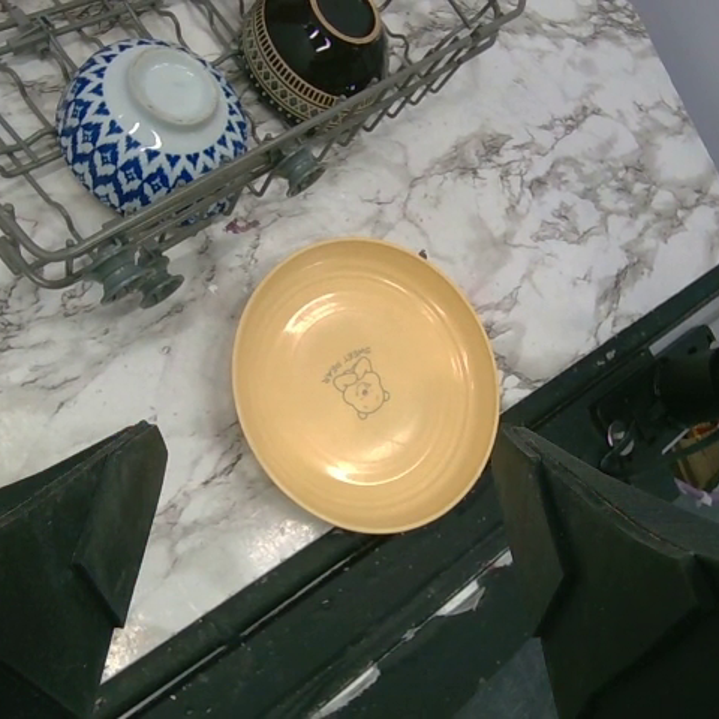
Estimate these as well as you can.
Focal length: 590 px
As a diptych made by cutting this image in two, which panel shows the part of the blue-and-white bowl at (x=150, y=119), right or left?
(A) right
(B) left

B

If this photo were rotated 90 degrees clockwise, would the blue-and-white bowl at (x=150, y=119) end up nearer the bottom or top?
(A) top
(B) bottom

A

